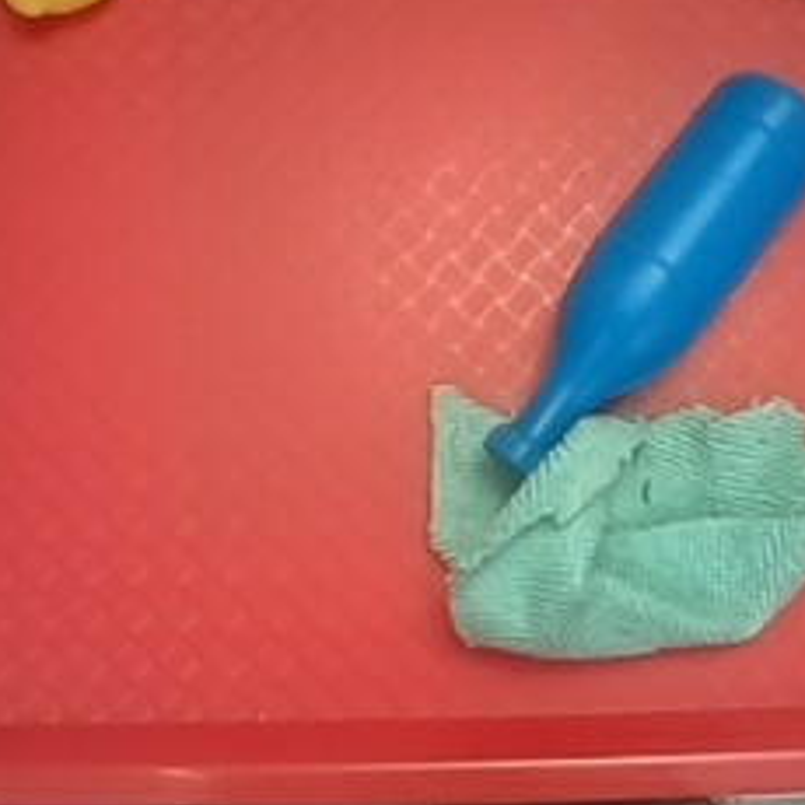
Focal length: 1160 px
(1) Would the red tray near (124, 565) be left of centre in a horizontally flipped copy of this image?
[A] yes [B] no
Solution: B
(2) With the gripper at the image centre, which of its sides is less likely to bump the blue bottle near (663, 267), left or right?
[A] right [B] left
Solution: B
